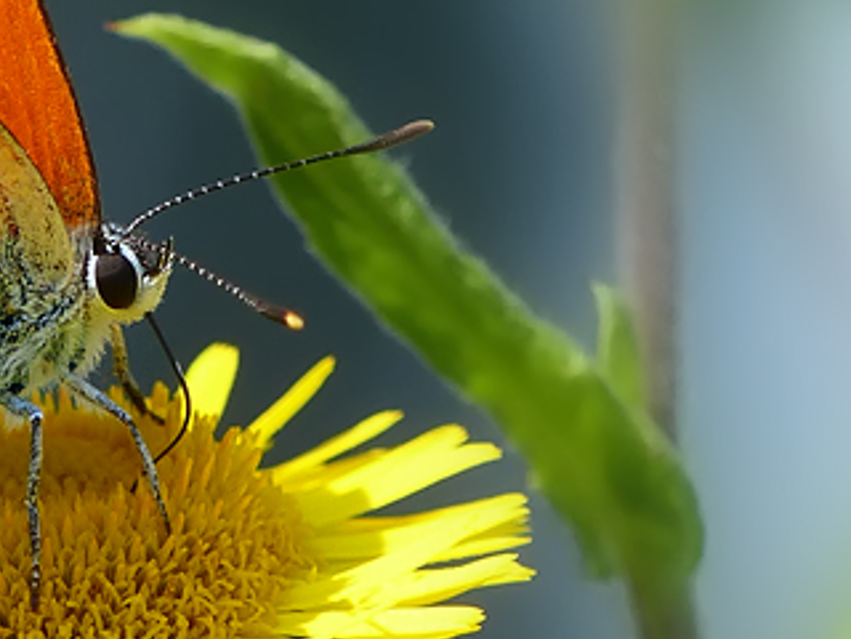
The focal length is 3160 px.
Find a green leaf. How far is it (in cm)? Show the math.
Position in the image: (456, 312)
Edge pixels: (168, 14), (690, 573)
Size in the image = √((690 − 168)² + (573 − 14)²) = 765 px
Actual size ≈ 2.2 cm
Depth = focal length × actual size / size in the image = 3160 × 2.2 / 765 = 9.1 cm
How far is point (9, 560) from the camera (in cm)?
9.3
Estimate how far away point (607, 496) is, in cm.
9.1
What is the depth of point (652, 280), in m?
0.097
